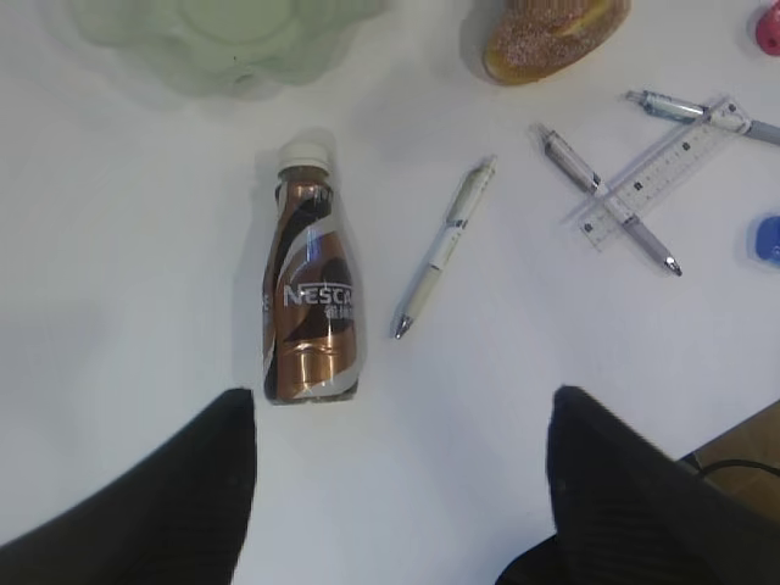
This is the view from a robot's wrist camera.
On which side, left or right, of the fingers is the bread @ x=542, y=35? Answer in JSON. Answer: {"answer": "right"}
What's the along-axis gap between the gripper tips and the bread @ x=542, y=35 (inches)? Roughly is fine. Answer in JSON. Answer: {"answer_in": 13}
